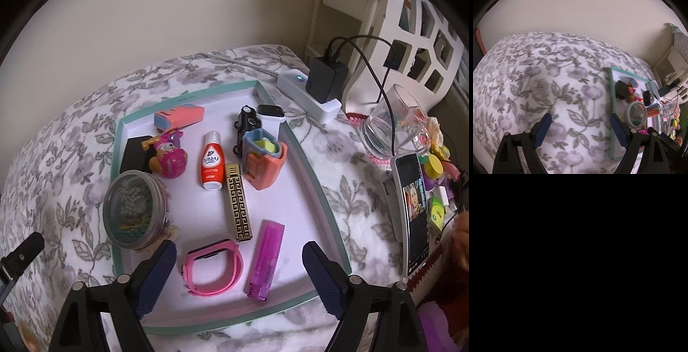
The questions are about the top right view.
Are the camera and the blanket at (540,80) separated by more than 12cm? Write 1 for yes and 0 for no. 1
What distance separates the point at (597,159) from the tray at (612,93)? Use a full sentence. Measured in 3D, the distance from the point at (597,159) to the tray at (612,93) is 19.4cm.
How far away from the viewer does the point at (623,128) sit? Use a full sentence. The z-distance from the camera to the point at (623,128) is 7.4cm.
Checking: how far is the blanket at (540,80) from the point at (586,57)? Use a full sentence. The distance of the blanket at (540,80) from the point at (586,57) is about 19.6cm.
